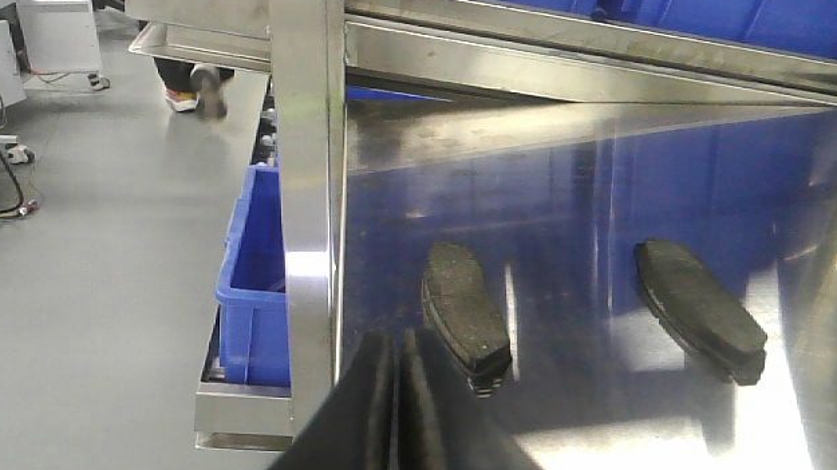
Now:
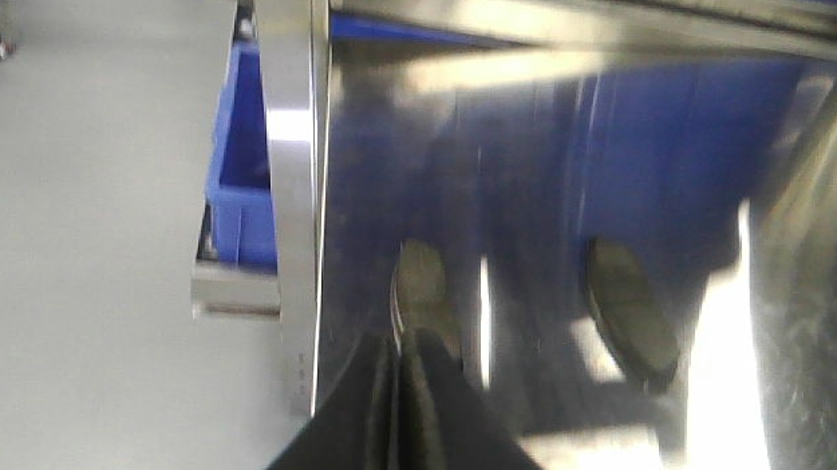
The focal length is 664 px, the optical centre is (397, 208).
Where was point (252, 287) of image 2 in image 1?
[263, 406]
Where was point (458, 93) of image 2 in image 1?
[477, 136]
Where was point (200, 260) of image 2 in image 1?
[205, 381]
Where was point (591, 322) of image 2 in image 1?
[653, 315]
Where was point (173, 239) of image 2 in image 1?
[180, 382]
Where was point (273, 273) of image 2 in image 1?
[286, 389]
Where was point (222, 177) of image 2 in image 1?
[234, 281]
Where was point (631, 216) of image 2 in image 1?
[678, 225]
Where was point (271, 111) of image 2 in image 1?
[286, 179]
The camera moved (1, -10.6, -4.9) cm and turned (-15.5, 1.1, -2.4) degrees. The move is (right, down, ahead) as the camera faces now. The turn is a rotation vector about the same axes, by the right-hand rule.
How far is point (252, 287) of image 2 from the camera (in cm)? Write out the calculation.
Match in image 1: (263, 406)
Lens distortion: small
With the camera's turn undone = (263, 406) rotated by (15.5, -1.1, 2.4) degrees = (251, 215)
Disparity in y = 215 - 287 = -72 px
Pixels from centre = 215 - 208 = 7 px
Depth = (focal length * move down - pixels from centre * move ahead) / disparity = (664 * (-10.6) - 7 * (-4.9)) / (-72) = (-7038.4 - (-34.3)) / (-72) = -7004.1 / (-72) = 97.3 cm
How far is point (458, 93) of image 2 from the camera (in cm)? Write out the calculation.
Match in image 1: (477, 136)
Lens distortion: small
With the camera's turn undone = (477, 136) rotated by (15.5, -1.1, 2.4) degrees = (476, -52)
Disparity in y = -52 - 93 = -145 px
Pixels from centre = -52 - 208 = -260 px
Depth = (focal length * move down - pixels from centre * move ahead) / disparity = (664 * (-10.6) - (-260) * (-4.9)) / (-145) = (-7038.4 - 1274) / (-145) = -8312.4 / (-145) = 57.3 cm
